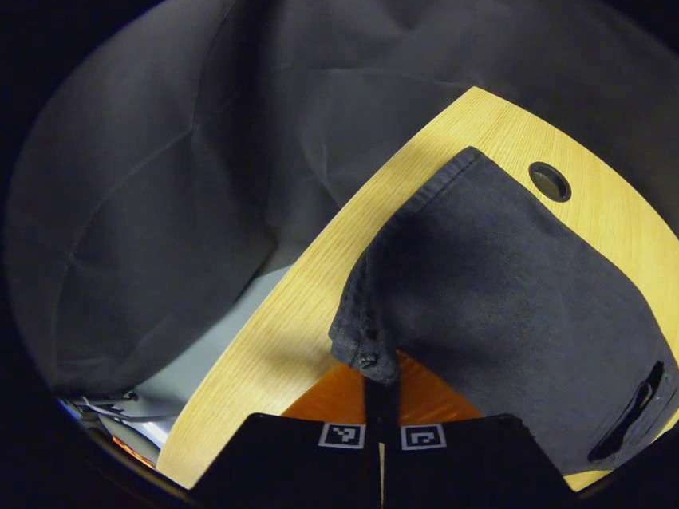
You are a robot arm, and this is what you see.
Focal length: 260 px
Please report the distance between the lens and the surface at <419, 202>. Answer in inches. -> 7.1 inches
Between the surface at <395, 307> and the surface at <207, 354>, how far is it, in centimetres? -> 100.0 centimetres
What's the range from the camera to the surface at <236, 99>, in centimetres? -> 34.2 centimetres
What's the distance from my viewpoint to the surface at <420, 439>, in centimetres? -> 5.7 centimetres
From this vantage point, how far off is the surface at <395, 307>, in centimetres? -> 15.5 centimetres
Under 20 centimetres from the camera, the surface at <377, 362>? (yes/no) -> yes
